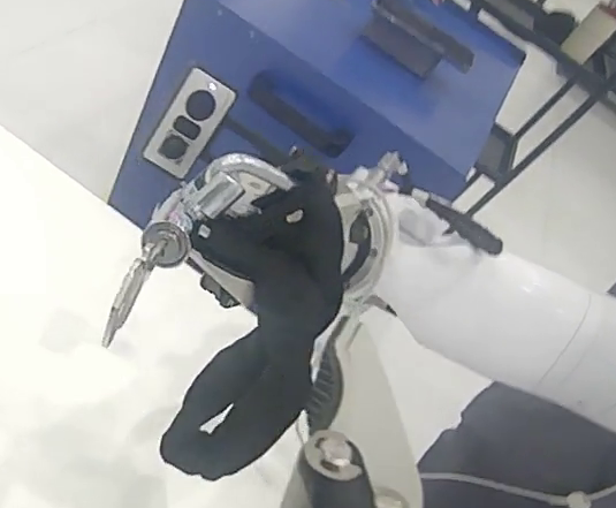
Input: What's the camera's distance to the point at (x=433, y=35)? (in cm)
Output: Looks like 89.6 centimeters.
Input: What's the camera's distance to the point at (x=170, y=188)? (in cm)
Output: Looks like 83.0 centimeters.
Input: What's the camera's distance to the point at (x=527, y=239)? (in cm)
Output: Looks like 286.2 centimeters.
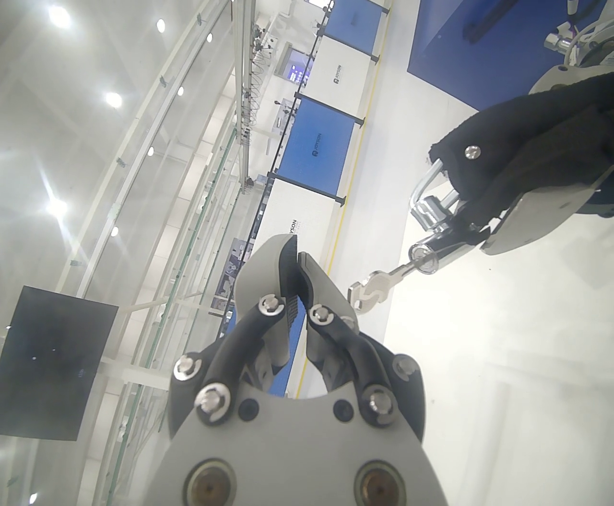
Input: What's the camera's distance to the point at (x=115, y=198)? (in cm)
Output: Looks like 381.6 centimeters.
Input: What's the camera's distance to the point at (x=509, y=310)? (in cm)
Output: Looks like 32.7 centimeters.
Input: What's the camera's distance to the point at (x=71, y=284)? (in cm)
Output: Looks like 344.7 centimeters.
